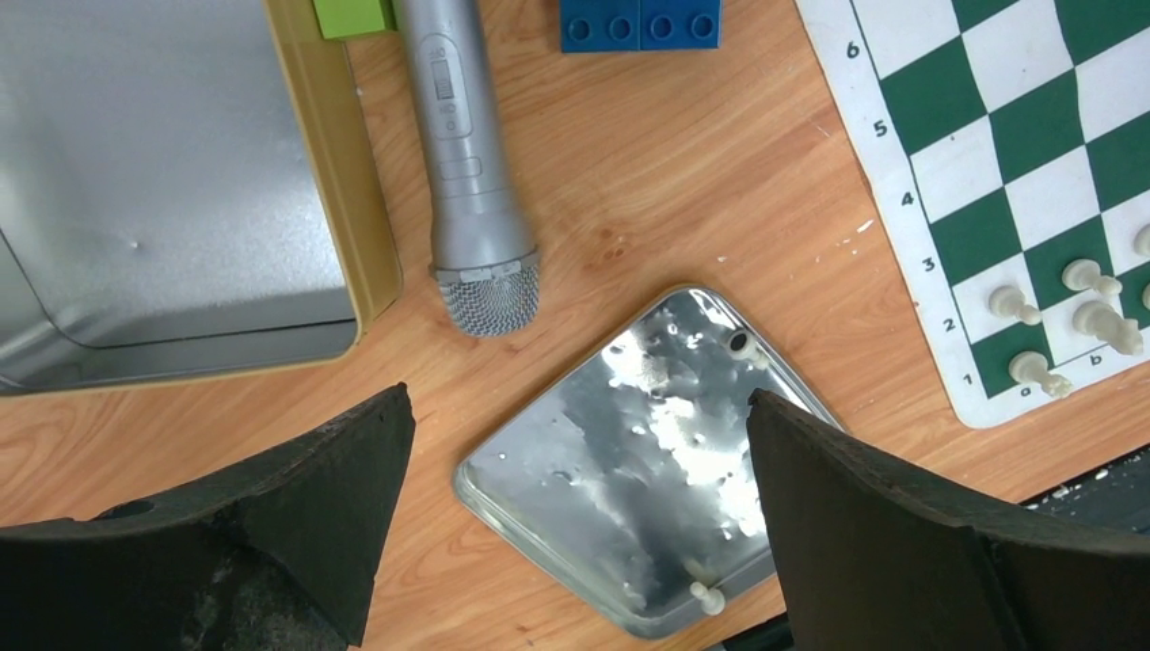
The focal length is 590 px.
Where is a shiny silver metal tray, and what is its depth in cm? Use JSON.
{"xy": [609, 480], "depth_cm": 34.0}
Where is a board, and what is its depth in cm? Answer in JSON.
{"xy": [992, 88], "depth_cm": 25.6}
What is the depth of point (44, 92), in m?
0.254
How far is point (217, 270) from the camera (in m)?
0.286
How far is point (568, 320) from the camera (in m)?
0.302
